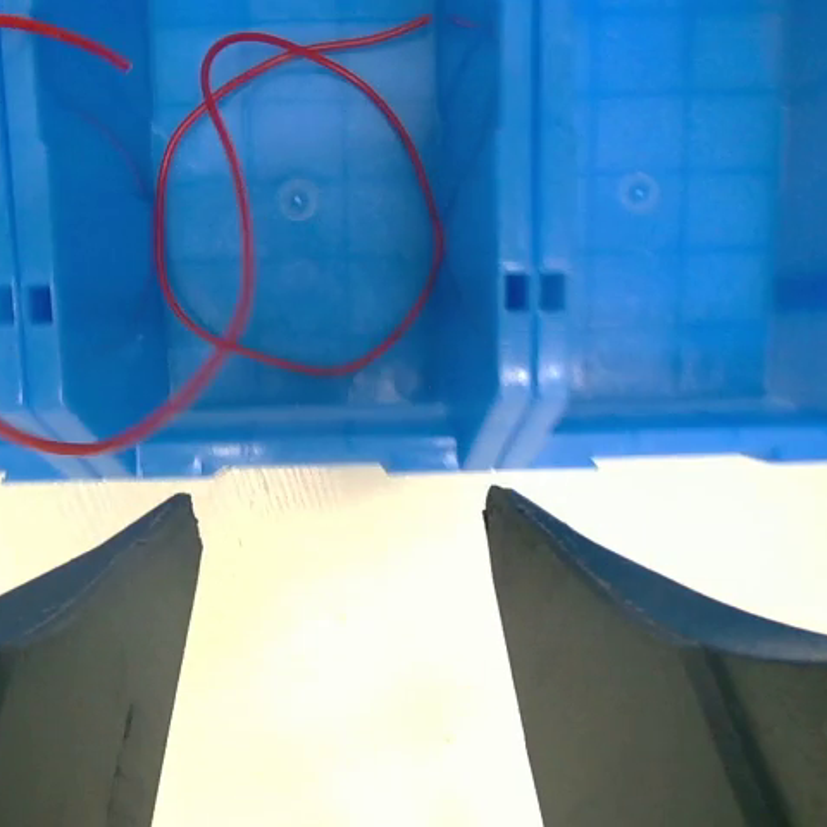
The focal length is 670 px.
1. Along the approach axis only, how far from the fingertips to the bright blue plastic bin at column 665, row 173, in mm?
193 millimetres.
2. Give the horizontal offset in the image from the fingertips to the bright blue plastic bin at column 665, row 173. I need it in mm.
Right: 142 millimetres.
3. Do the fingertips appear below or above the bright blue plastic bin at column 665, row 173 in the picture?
Below.
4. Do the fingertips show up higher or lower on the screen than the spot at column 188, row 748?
Higher.
